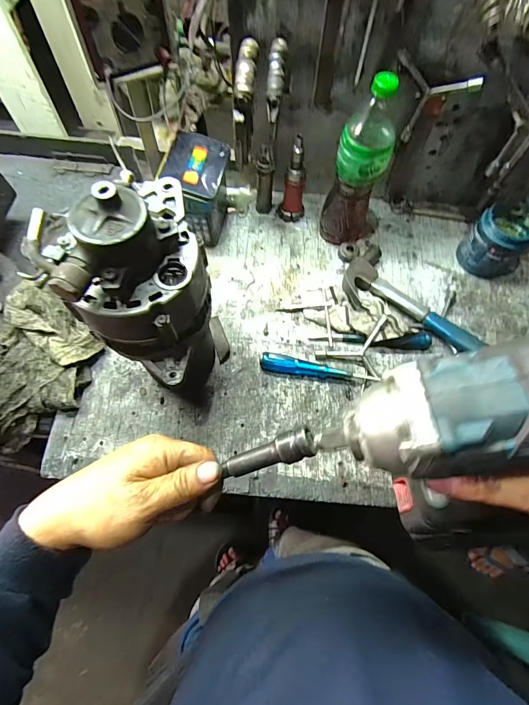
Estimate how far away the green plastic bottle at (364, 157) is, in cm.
57.5
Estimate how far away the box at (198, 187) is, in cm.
63.7
